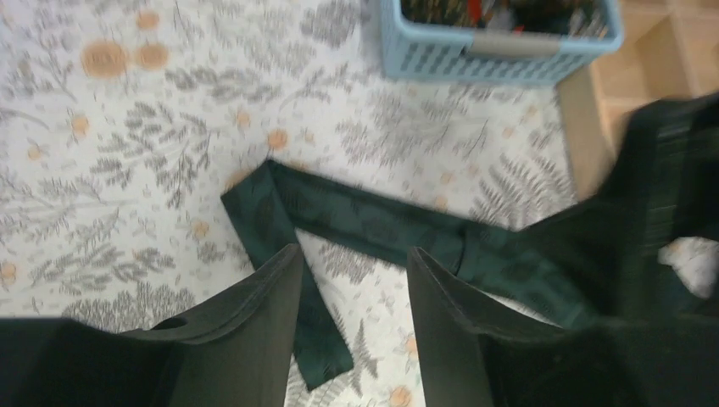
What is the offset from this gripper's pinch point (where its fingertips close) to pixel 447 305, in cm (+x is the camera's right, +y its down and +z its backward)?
(2.3, 0.5, 6.2)

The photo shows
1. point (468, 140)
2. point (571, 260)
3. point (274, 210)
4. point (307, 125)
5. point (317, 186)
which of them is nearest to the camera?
point (571, 260)

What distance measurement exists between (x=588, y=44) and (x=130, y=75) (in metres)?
0.410

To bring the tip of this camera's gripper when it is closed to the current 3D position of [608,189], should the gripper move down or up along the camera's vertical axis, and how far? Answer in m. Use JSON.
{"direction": "up", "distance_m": 0.026}

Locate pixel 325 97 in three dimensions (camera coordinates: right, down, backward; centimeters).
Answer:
(-3.5, -10.8, -35.6)

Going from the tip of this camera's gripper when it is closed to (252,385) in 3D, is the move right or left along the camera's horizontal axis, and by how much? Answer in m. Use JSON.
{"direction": "left", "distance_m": 0.022}

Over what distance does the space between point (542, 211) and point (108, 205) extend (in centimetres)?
39.8

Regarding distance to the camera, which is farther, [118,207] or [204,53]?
[204,53]

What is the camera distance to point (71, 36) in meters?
0.332

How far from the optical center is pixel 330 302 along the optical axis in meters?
0.313

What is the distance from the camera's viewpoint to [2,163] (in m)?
0.299

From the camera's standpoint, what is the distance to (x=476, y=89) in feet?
1.260

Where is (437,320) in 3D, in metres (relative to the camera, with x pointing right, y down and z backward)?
(0.020, 0.029, -0.093)

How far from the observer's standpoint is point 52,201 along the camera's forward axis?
0.978 feet

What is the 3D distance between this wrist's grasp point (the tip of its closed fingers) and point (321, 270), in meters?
0.176

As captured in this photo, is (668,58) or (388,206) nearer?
(388,206)

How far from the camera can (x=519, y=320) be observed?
78 millimetres

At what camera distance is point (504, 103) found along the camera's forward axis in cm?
38.6

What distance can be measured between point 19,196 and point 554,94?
0.517 m

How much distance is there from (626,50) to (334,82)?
346 mm

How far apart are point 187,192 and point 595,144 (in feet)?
1.250

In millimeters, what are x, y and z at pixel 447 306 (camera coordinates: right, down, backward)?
(20, 23, -86)

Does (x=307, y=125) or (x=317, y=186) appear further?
(x=307, y=125)

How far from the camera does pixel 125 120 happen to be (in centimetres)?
32.2

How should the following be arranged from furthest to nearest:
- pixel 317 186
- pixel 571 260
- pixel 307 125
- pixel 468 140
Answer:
pixel 468 140
pixel 307 125
pixel 317 186
pixel 571 260

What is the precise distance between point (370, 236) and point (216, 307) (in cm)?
24.2

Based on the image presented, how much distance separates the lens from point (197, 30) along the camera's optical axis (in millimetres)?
352
